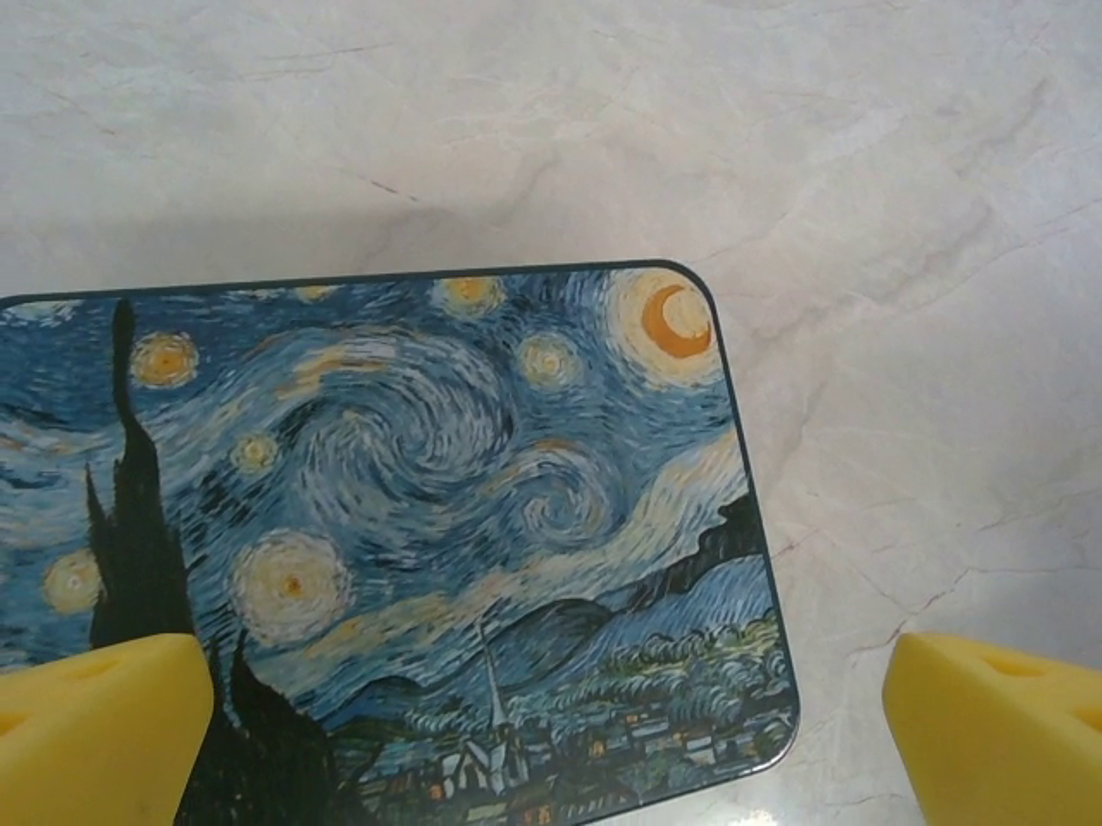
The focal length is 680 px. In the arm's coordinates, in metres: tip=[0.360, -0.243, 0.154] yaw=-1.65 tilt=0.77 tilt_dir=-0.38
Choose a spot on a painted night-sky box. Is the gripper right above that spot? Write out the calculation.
Painted night-sky box: pixel (441, 511)
Going straight down, the gripper lands at: (473, 648)
Gap right in the picture ≈ -0.007 m
Gap up in the picture ≈ 0.030 m
Picture right, in the arm's axes = (cos(yaw), sin(yaw)) = (cos(-1.65), sin(-1.65)) = (-0.079, -0.997)
Picture up, in the arm's axes = (-sin(yaw), cos(yaw)) = (0.997, -0.079)
Move = gap right · picture right + gap up · picture up = -0.007 · (-0.079, -0.997) + 0.030 · (0.997, -0.079) = (0.030, 0.005) m
New position = tip + move = (0.360, -0.243) + (0.030, 0.005) = (0.390, -0.238) m
Distance to move = √(0.030² + 0.005²) = 0.030 m
Lined up (within 0.02 m)? 0.030 ≥ 0.02, so no
